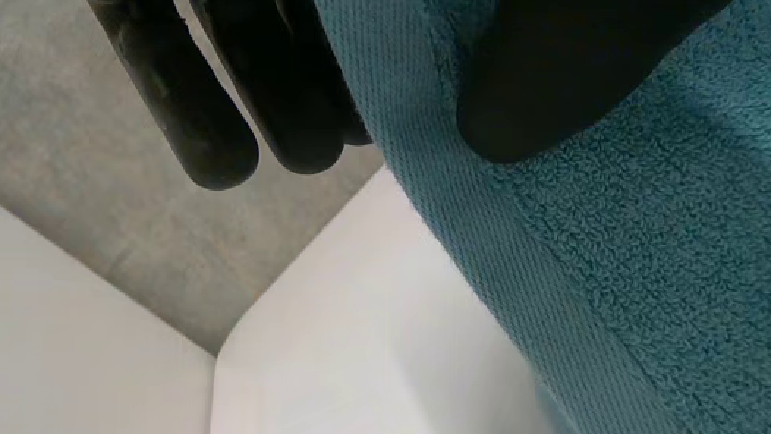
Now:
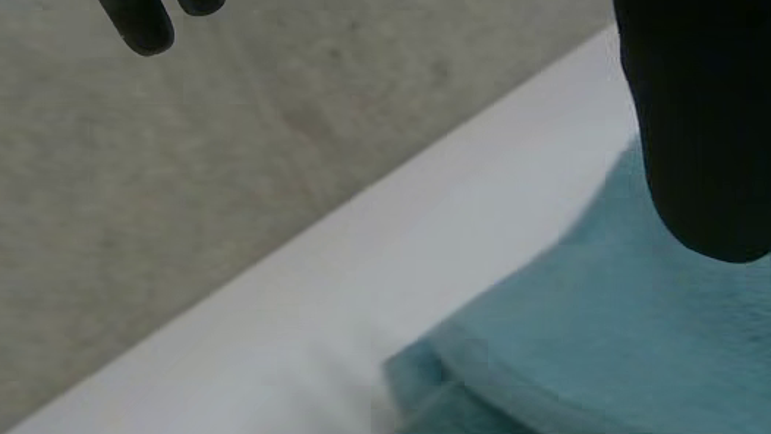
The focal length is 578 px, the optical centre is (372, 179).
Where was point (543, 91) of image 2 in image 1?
out of view
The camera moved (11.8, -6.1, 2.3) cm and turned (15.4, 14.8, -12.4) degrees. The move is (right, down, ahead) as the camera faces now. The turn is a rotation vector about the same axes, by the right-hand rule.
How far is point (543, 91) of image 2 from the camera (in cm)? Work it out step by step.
Match in image 1: out of view, so can't triangulate
Depth by eye ≈ 67.6 cm
